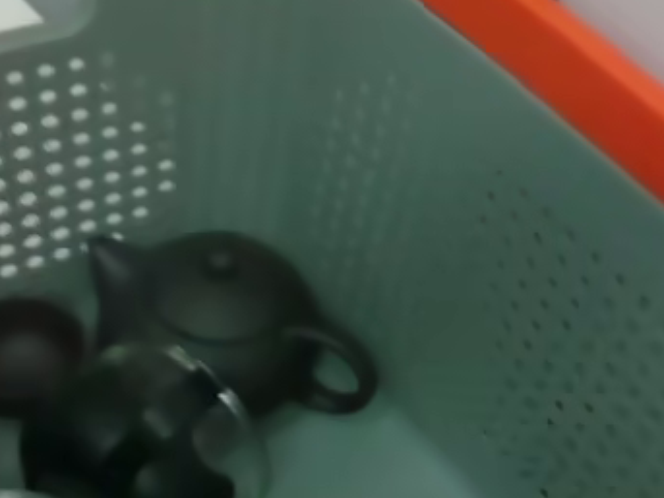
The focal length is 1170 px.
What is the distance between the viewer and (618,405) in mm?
345

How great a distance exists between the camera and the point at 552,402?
1.213 ft

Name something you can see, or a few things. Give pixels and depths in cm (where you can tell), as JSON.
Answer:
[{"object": "dark-lidded glass pot", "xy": [155, 446]}, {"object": "black teapot", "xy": [237, 316], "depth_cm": 41.4}]

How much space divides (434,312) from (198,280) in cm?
8.4

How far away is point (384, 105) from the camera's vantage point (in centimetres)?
38.6

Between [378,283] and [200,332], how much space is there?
6.6cm

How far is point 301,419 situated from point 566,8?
0.183 m

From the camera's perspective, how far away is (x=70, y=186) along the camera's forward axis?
0.419m

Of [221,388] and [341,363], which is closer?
[221,388]

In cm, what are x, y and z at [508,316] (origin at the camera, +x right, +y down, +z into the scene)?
(5.6, 2.2, 37.3)

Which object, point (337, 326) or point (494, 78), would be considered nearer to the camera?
point (494, 78)

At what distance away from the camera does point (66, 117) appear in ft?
1.309

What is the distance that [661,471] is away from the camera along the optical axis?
339 mm

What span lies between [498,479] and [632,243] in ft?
0.411

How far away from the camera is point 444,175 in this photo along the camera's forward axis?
0.374 m

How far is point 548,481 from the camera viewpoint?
1.264 ft

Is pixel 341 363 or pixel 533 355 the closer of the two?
pixel 533 355

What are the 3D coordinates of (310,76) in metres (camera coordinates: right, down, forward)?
(-0.007, -0.058, 0.408)
